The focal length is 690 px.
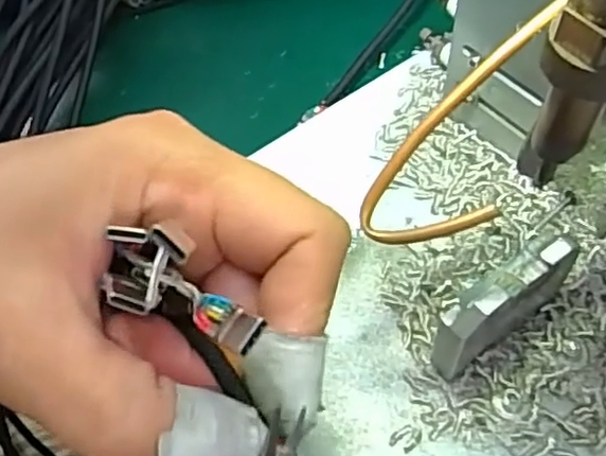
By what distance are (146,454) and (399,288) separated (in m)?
0.14

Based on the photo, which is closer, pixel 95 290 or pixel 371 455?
pixel 95 290

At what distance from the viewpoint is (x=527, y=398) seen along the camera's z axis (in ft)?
0.73

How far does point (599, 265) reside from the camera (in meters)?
0.25

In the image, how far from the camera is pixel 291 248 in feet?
0.48

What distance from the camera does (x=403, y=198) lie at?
273 millimetres

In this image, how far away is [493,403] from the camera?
223mm

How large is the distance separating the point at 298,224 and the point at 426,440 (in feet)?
0.36

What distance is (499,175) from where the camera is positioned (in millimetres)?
269

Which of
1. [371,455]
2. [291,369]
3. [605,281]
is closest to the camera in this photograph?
[291,369]

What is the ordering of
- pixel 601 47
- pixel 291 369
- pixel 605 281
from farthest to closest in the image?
pixel 605 281
pixel 291 369
pixel 601 47

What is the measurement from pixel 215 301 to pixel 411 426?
0.376 ft

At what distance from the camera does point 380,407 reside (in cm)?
22.8

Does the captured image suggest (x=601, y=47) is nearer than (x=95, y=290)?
Yes

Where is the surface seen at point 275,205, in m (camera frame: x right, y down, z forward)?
(-0.006, -0.005, 0.146)

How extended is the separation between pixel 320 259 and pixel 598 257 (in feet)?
0.48

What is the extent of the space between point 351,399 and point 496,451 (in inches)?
1.91

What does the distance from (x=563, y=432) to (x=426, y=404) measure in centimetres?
4.3

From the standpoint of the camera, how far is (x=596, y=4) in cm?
11.9

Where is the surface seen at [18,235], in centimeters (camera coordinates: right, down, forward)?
(-5.8, 0.2, 14.1)

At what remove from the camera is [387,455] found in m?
0.22

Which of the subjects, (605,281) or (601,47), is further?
(605,281)

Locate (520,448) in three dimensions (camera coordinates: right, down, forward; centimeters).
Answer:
(6.9, 6.9, 21.8)
